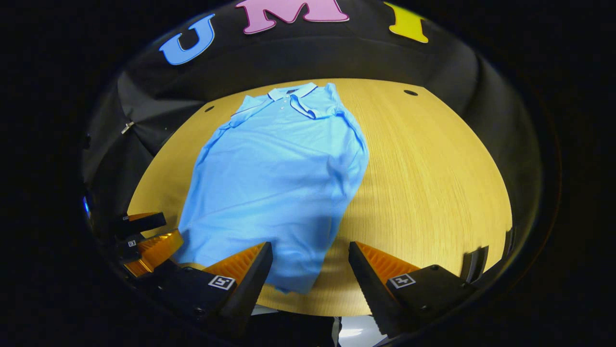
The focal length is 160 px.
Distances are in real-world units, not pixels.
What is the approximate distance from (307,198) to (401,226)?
0.430 feet

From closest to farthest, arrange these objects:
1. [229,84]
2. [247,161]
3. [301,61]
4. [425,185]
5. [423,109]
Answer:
[425,185] → [247,161] → [423,109] → [301,61] → [229,84]

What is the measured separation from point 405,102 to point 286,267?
533 millimetres

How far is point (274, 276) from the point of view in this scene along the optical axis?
0.469ft

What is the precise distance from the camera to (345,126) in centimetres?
29.0

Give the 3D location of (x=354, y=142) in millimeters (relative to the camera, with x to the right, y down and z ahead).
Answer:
(81, -69, 256)

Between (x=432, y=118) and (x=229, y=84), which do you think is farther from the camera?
(x=229, y=84)

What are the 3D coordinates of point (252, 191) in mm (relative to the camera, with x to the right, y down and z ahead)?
(-87, 25, 225)

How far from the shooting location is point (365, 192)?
20.0cm

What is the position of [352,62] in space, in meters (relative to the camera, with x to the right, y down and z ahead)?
(0.171, -0.511, 0.430)

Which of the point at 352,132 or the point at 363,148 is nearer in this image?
the point at 363,148

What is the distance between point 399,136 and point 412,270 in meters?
0.275

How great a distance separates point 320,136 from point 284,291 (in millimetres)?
286

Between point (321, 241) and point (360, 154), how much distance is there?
16.0 centimetres

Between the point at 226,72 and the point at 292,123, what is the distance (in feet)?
1.744

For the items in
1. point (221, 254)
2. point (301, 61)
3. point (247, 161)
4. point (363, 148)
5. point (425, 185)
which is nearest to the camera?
point (221, 254)

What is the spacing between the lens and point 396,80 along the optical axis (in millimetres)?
469

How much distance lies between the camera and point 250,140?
0.308m

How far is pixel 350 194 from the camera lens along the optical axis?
0.200m

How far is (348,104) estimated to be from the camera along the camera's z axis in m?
0.361

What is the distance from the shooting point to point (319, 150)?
10.17 inches

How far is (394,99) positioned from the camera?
0.369 metres

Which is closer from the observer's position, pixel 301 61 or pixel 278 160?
pixel 278 160
